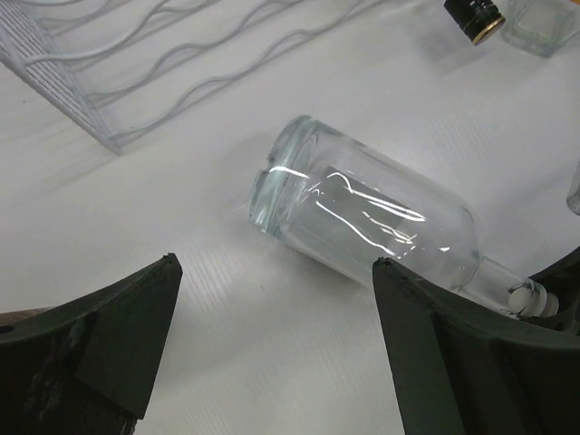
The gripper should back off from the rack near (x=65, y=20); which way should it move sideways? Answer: Right.
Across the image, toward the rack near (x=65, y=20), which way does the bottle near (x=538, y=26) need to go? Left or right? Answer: Left.
